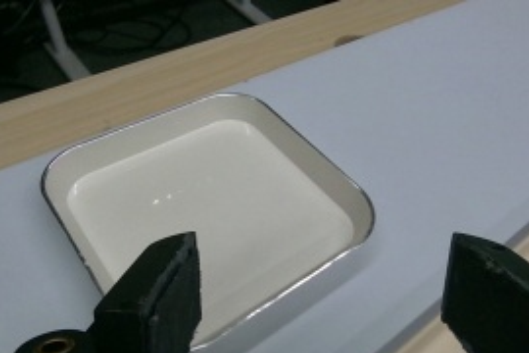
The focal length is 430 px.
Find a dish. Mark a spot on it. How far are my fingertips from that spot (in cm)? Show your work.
Where the fingertips would meet: pixel (322, 263), depth: about 11.4 cm
Dish: pixel (204, 197), depth: about 27.1 cm
Forward = object depth - fingertip depth = 27.1 - 11.4 = 15.7 cm
Right of the fingertips: about -6.2 cm
Down from the fingertips: about -3.2 cm
Distance = sqrt(forward^2 + right^2 + down^2) = sqrt(15.7^2 + (-6.2)^2 + (-3.2)^2) = 17.2 cm
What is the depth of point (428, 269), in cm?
25.5
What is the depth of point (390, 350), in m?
0.221
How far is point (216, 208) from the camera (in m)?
0.267
